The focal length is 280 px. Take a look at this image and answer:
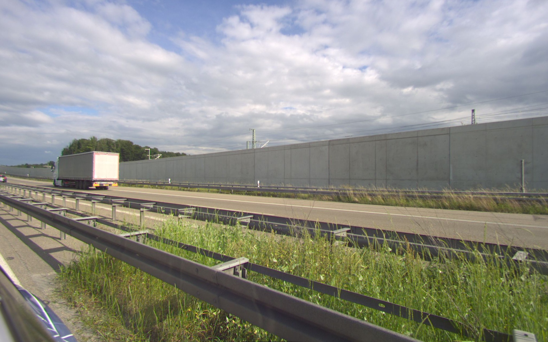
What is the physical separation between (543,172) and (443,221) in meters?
13.3

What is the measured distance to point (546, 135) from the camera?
57.2ft

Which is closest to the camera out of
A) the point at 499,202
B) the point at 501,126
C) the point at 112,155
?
the point at 499,202

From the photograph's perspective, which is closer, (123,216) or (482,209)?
(123,216)

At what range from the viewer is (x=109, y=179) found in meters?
28.7

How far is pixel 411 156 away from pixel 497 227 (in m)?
14.7

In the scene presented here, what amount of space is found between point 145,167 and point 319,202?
4052 centimetres

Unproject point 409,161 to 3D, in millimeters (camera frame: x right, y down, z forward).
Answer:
(11112, -639, 22588)

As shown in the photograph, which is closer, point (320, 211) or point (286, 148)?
point (320, 211)

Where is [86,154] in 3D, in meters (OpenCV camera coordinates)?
(-19.87, -1.71, 30.94)

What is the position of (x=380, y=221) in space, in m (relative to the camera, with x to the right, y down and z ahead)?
(3.93, 1.78, 10.15)

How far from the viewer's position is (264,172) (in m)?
32.8

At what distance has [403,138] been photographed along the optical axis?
22900 mm

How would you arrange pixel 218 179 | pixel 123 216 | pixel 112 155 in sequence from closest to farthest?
pixel 123 216 → pixel 112 155 → pixel 218 179

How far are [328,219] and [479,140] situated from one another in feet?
51.8

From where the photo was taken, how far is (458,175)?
67.1 ft

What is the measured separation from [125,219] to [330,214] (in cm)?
793

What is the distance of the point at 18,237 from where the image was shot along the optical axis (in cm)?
683

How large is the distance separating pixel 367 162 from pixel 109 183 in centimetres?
2720

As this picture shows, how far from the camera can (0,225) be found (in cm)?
852

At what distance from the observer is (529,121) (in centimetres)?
1796

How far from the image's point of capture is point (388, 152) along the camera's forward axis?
23648 millimetres

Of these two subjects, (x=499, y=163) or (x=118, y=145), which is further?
(x=118, y=145)
